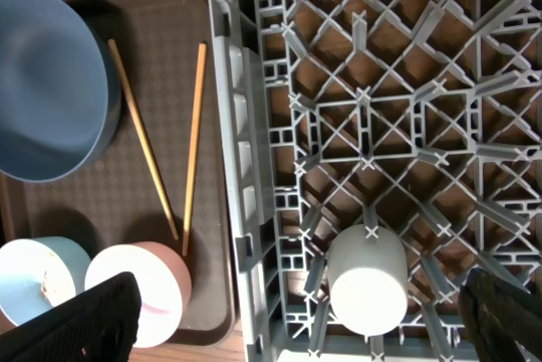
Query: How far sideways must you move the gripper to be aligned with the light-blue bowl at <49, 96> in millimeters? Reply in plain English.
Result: Measured sideways from the fingers, the position of the light-blue bowl at <49, 96> is 304 mm left.
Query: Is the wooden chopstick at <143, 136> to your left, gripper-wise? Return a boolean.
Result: true
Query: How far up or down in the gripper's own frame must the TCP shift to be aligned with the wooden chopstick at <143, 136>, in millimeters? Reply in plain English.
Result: The up/down offset of the wooden chopstick at <143, 136> from the tool axis, in the gripper's frame, is 40 mm down.
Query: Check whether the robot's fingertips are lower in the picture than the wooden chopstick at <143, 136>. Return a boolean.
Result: True.
